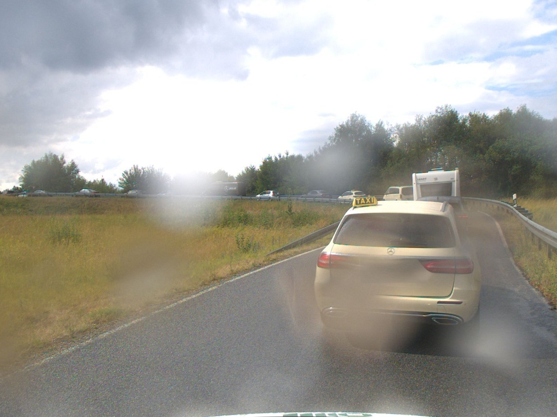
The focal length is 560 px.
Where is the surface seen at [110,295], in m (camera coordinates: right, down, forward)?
(-2.86, 1.42, 9.72)

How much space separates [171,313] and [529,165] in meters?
65.8

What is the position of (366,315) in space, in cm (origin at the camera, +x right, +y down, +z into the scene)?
(88, 102, 562)

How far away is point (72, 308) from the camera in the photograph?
8699 mm

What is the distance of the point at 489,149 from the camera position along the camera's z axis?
65700 mm

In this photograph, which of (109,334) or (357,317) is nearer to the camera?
(357,317)

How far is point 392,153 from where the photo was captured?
2953 inches

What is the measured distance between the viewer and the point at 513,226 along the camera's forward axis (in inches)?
892

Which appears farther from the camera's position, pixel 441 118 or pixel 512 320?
pixel 441 118

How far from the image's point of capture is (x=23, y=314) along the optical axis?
26.7 ft

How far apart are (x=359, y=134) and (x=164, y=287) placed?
69.0 m

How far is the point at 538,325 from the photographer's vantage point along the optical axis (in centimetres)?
667

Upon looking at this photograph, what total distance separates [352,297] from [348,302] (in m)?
0.06

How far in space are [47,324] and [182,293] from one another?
93.0 inches

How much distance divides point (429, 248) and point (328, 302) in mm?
1144

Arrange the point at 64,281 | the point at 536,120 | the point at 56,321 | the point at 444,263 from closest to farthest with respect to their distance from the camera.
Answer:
the point at 444,263 < the point at 56,321 < the point at 64,281 < the point at 536,120

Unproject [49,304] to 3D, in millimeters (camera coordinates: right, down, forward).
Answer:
(-3497, 1408, 8738)

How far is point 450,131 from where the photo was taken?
69406mm

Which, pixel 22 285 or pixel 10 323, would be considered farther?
pixel 22 285

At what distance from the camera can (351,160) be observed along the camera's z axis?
76.1 m

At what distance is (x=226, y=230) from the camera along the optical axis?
81.4 ft

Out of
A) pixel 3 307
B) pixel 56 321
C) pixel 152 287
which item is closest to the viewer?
pixel 56 321

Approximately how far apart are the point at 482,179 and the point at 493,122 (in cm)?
834
